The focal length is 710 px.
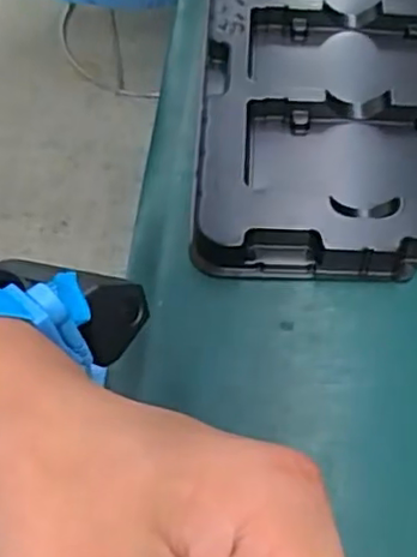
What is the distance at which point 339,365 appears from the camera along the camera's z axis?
0.371 metres

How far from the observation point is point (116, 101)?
1393 millimetres

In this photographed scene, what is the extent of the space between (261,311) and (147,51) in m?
1.278

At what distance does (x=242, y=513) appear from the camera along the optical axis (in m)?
0.168

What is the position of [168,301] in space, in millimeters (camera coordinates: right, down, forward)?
(-21, 13, 398)

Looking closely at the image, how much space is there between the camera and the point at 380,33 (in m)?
0.489

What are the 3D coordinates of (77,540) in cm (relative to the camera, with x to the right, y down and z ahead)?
(-3.1, 6.3, 17.2)

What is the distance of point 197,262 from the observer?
40.6cm

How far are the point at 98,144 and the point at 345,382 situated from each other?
1.043 metres

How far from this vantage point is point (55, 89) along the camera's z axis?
4.654ft

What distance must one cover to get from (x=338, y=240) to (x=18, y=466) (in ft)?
0.798

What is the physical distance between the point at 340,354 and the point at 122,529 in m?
0.224

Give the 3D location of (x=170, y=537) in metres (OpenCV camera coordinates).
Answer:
(-0.009, 0.063, 0.172)

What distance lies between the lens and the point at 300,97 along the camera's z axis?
0.446 meters

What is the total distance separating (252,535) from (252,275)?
0.243 m

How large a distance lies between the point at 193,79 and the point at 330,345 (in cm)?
20.8

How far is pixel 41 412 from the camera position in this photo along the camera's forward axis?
0.194 m

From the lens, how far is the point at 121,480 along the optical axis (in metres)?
0.175
